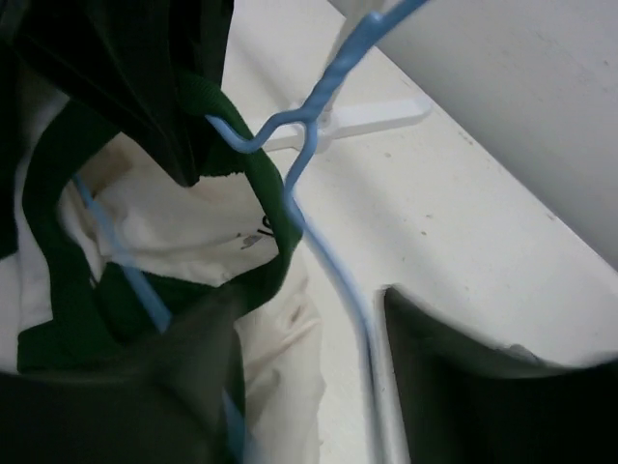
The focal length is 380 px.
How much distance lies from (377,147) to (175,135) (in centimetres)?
34.4

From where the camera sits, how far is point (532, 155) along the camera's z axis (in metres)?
0.539

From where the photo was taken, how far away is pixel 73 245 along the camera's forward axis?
0.228 metres

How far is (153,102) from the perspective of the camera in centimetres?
12.2

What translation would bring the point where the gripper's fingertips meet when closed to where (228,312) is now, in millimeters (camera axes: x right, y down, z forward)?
(-25, 1, -28)

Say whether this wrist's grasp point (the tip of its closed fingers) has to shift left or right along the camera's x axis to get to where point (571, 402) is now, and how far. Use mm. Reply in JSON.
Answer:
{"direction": "right", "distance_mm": 31}

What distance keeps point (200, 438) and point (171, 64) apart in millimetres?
115

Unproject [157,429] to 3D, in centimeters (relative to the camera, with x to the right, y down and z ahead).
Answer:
(-2.8, 3.5, 6.7)

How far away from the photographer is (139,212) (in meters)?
0.225

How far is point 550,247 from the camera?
46.0 centimetres

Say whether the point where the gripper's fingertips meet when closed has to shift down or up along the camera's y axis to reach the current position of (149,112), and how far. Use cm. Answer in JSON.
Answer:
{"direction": "up", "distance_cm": 6.4}

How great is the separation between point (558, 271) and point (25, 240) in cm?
51.2

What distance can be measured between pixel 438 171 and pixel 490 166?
9.5 centimetres

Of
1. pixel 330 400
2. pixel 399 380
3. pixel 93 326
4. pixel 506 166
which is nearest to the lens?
pixel 399 380

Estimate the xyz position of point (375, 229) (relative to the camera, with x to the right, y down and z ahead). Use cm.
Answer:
(6.2, -0.5, 38.4)

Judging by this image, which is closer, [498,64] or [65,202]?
[65,202]

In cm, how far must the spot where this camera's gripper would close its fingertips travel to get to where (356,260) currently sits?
21.2

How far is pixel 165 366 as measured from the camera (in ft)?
0.241

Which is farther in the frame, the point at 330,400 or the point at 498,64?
the point at 498,64

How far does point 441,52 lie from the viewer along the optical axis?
56.8cm

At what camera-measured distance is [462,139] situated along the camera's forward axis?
52.1 centimetres

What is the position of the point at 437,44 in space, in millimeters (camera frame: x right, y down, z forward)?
(187, -285, 568)

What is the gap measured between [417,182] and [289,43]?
25.9cm

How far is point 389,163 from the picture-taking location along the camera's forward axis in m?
0.445

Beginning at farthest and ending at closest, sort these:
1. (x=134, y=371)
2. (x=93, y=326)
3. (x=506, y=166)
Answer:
1. (x=506, y=166)
2. (x=93, y=326)
3. (x=134, y=371)

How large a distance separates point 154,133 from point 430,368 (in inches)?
5.03
